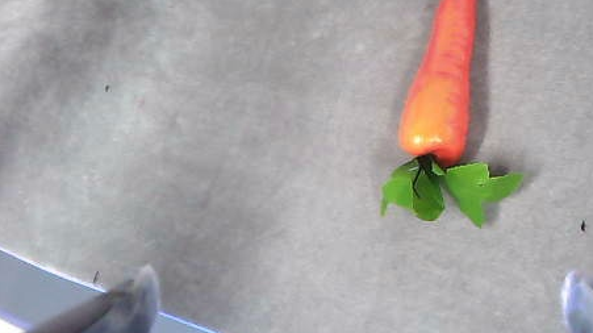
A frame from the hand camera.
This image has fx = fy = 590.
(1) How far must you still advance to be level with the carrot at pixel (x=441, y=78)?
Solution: 23.9 centimetres.
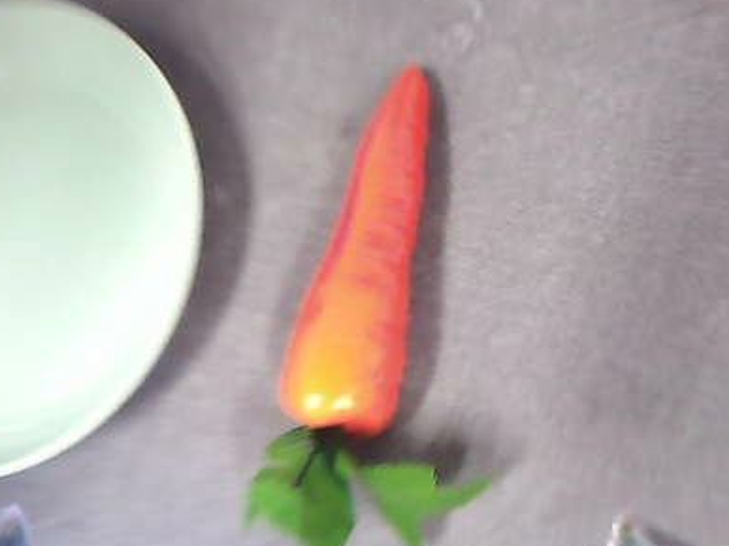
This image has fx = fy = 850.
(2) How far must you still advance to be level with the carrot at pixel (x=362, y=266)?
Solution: 16.8 centimetres.
